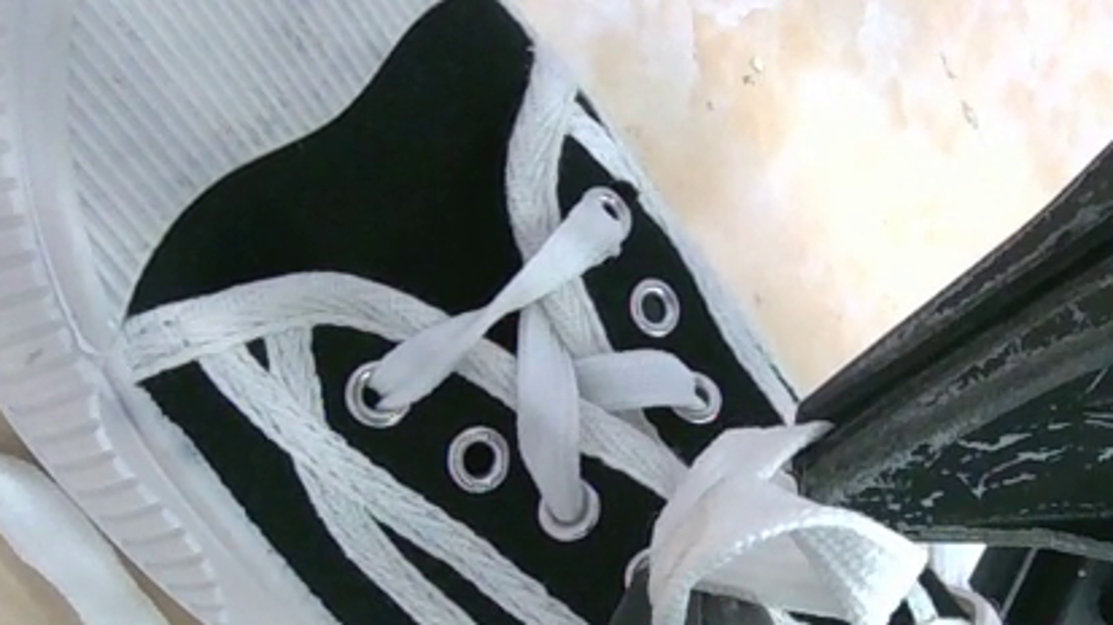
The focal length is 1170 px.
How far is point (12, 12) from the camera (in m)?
0.13
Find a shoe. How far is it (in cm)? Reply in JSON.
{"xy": [370, 359], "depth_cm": 15.5}
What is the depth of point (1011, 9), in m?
0.32
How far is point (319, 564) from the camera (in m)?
0.16
